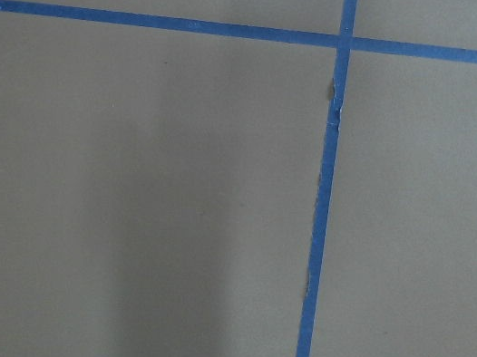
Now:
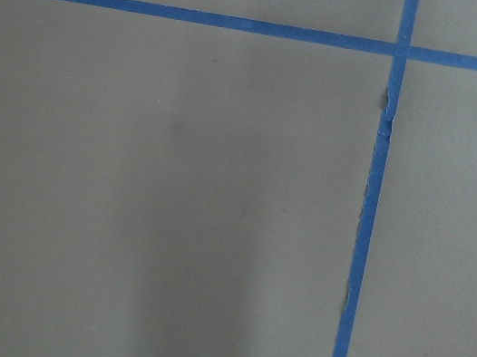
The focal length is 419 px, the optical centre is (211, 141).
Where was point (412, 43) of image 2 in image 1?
[354, 34]
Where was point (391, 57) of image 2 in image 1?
[335, 49]
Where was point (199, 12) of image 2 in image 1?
[146, 15]
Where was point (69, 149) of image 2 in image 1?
[27, 160]
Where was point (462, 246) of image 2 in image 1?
[413, 227]
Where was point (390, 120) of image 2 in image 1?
[338, 109]
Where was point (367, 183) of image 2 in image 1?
[320, 172]
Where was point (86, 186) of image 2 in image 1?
[47, 195]
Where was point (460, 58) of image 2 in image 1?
[400, 46]
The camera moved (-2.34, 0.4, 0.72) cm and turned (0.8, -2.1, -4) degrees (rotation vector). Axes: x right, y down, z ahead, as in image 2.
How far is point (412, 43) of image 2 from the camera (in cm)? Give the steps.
In image 1: (354, 34)
Lens distortion: small
Corrected for the turn = (354, 34) rotated by (-0.8, 2.1, 4) degrees = (378, 50)
Shift in x = 378 - 412 = -34 px
Pixels from centre = 378 - 211 = 167 px
Depth = (focal length × move right - pixels from centre × move ahead) / shift = (419 × (-2.34) - 167 × 0.72) / (-34) = (-980.46 - 120.24) / (-34) = -1100.7 / (-34) = 32.4 cm
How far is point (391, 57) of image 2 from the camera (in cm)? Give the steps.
In image 1: (335, 49)
Lens distortion: small
Corrected for the turn = (335, 49) rotated by (-0.8, 2.1, 4) degrees = (358, 64)
Shift in x = 358 - 391 = -33 px
Pixels from centre = 358 - 211 = 147 px
Depth = (focal length × move right - pixels from centre × move ahead) / shift = (419 × (-2.34) - 147 × 0.72) / (-33) = (-980.46 - 105.84) / (-33) = -1086.3 / (-33) = 32.9 cm
